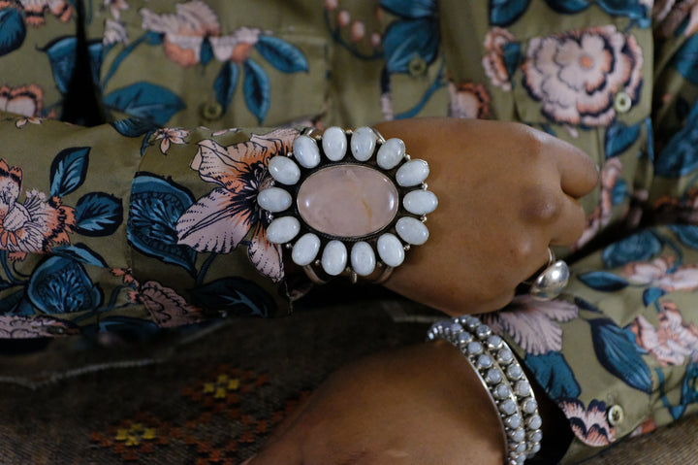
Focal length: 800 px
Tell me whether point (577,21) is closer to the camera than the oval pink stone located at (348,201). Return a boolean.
false
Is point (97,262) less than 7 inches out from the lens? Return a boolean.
false
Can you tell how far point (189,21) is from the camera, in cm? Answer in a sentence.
The z-distance from the camera to point (189,21) is 44.0 centimetres.
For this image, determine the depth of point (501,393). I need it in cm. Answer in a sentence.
The range from the camera to point (501,393) is 35.5 centimetres.
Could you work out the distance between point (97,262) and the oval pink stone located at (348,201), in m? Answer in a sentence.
Measured in 3D, the distance from point (97,262) to the oval pink stone located at (348,201) is 0.116 metres.
